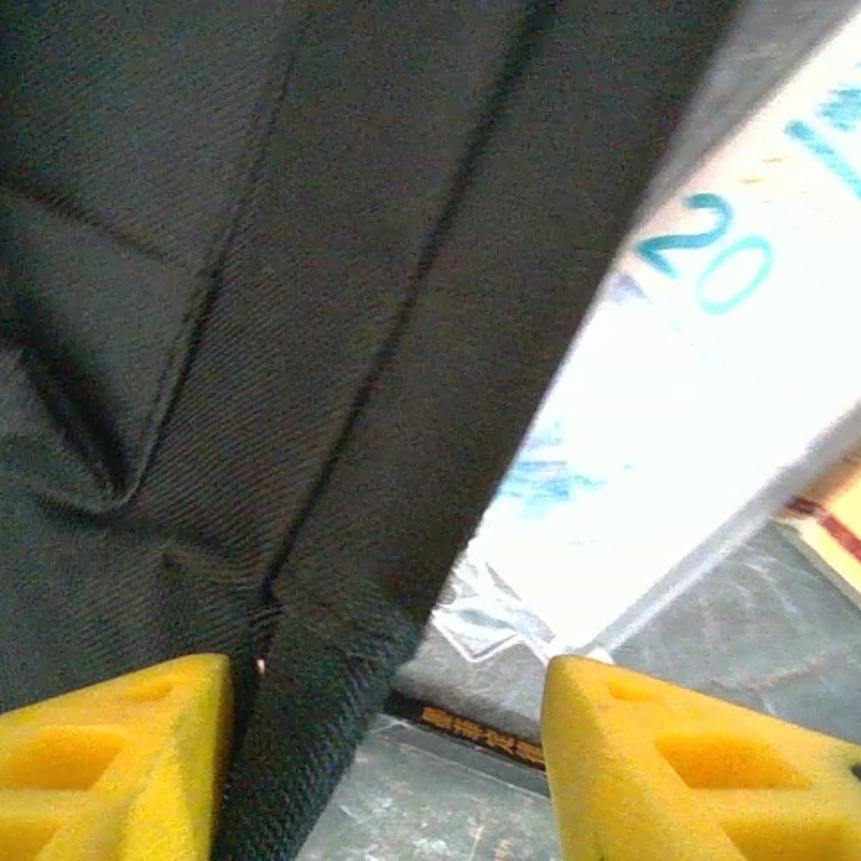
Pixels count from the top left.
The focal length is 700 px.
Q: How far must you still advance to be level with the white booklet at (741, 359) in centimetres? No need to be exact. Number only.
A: 11
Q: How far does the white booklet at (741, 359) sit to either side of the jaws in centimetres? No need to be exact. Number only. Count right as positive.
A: 9
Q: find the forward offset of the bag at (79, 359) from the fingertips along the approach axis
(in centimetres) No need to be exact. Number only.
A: 8
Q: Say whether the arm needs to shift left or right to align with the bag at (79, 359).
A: left
